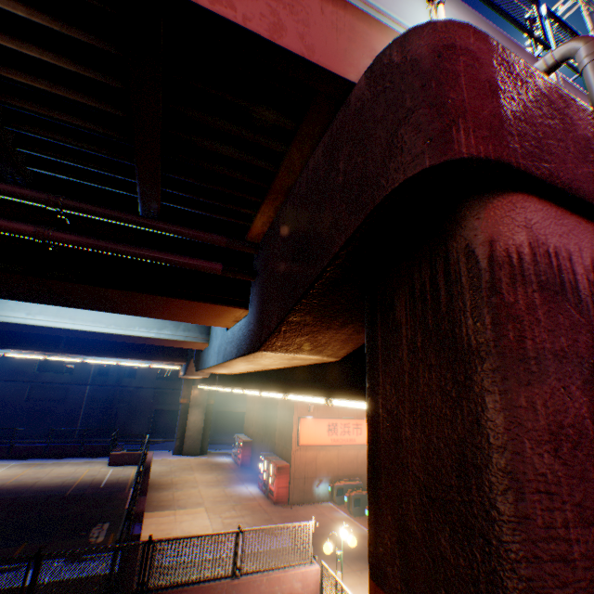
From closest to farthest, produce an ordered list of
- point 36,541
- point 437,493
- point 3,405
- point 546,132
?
point 437,493
point 546,132
point 36,541
point 3,405

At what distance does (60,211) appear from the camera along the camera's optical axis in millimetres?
4660

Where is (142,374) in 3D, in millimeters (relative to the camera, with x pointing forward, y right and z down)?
(37188, -19349, 9704)

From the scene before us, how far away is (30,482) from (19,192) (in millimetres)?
22726

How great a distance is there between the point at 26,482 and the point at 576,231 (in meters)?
27.3

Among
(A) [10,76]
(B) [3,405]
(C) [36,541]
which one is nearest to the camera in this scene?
(A) [10,76]

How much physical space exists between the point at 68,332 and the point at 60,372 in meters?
33.0

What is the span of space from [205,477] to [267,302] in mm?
21911

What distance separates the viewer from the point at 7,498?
15.6m

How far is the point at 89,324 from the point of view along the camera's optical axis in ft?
29.6

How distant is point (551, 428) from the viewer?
165cm

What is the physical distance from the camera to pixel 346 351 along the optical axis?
471cm

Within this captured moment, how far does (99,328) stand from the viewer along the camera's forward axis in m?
9.10

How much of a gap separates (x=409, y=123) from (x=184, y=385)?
3092 centimetres

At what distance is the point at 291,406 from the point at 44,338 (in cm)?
1530

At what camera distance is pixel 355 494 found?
1630 cm

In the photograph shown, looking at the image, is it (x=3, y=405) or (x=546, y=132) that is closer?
(x=546, y=132)

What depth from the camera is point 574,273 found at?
210 centimetres

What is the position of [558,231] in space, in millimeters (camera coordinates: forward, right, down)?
(2164, 1904, -477)

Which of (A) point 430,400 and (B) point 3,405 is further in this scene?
(B) point 3,405

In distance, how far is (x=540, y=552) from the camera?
1.48 metres

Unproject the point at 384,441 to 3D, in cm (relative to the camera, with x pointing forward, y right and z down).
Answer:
(245, 72, 119)

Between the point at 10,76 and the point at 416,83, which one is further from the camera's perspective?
the point at 10,76
